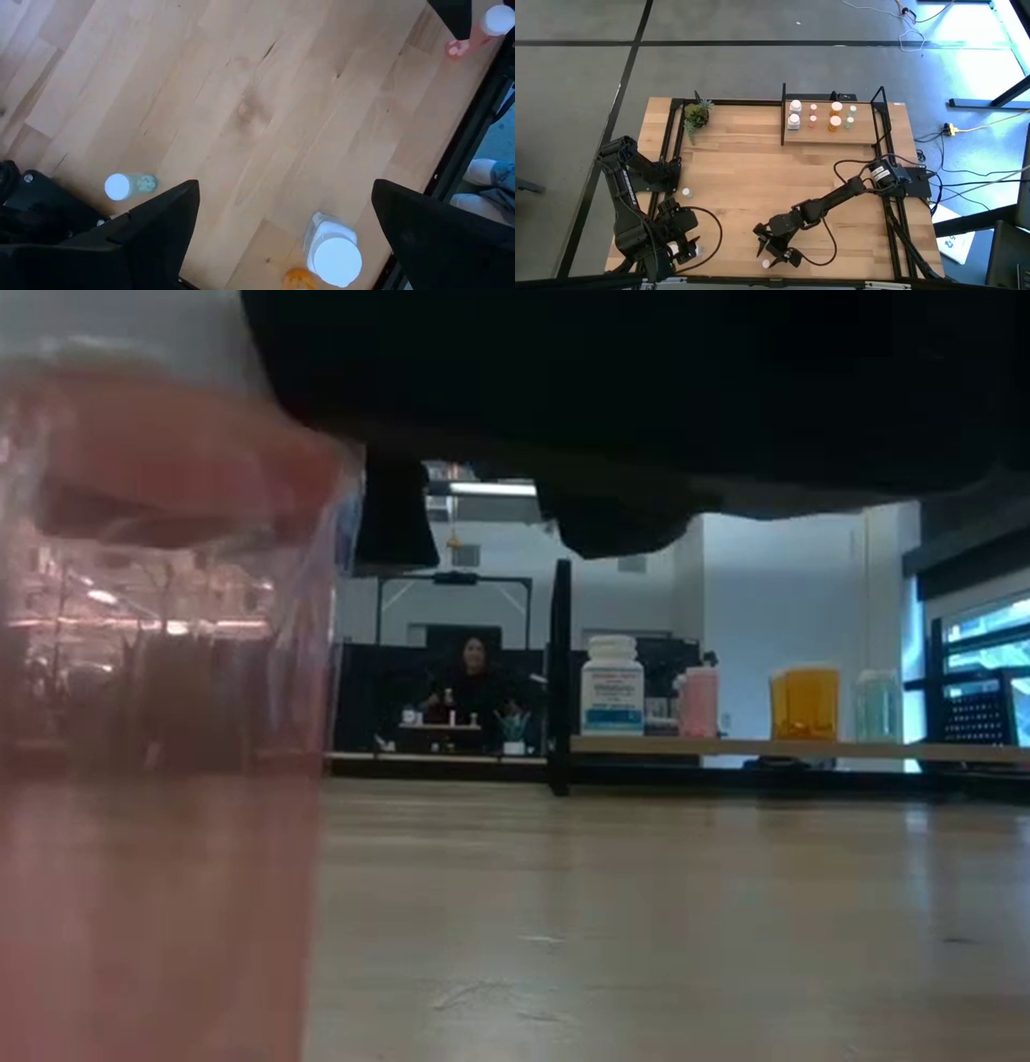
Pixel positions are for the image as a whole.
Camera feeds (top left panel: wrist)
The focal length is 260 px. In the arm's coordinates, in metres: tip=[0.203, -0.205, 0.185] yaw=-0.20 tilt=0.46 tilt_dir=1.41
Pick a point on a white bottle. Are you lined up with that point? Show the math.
White bottle: at (333, 251)
Where the gripper would land: (272, 183)
Gap right in the image ~ 0.048 m
Gap up in the image ~ -0.055 m
Image right, in the arm's axes = (cos(yaw), sin(yaw)) = (cos(-0.20), sin(-0.20)) = (0.980, -0.199)
Image up, in the arm's axes = (-sin(yaw), cos(yaw)) = (0.199, 0.980)
Move = gap right * image right + gap up * image up = 0.048 * (0.980, -0.199) + (-0.055) * (0.199, 0.980) = (0.036, -0.063) m
New position = tip + move = (0.203, -0.205) + (0.036, -0.063) = (0.239, -0.268) m
Length of the move = sqrt(0.036**2 + (-0.063)**2) = 0.073 m
Lined up (within 0.02 m)? 0.073 >= 0.02, so no
